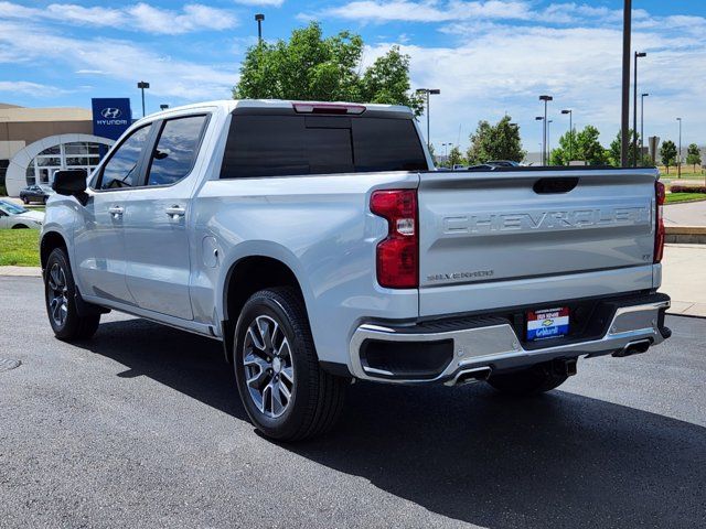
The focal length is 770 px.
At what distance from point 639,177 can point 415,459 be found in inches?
82.0

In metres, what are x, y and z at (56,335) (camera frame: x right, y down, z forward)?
(-2.89, 0.69, 7.51)

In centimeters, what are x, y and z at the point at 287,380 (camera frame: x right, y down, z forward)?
(-38, 67, 446)

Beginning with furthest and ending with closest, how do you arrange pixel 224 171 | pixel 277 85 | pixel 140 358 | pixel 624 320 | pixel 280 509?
pixel 277 85 → pixel 140 358 → pixel 224 171 → pixel 624 320 → pixel 280 509

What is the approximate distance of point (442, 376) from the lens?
3686 millimetres

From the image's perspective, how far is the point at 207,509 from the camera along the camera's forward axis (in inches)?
143

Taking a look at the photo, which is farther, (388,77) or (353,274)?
(388,77)

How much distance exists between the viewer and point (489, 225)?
3854mm

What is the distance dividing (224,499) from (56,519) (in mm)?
767

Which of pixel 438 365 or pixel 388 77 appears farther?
pixel 388 77

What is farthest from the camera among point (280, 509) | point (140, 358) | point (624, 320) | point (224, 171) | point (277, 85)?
point (277, 85)

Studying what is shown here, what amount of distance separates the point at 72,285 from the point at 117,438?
2.80 m

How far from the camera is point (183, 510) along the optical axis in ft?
11.9

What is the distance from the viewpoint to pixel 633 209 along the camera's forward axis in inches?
176

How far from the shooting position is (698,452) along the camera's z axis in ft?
14.3

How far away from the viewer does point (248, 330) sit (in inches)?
184

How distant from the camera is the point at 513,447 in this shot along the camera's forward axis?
175 inches

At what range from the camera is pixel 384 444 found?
14.9ft

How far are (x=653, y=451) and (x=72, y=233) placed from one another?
5.08 meters

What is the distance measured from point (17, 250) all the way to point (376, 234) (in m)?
16.0

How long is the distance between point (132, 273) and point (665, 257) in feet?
33.7

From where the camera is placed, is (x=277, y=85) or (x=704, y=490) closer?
(x=704, y=490)

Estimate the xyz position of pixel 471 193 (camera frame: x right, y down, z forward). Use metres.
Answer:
(0.59, -0.35, 3.81)
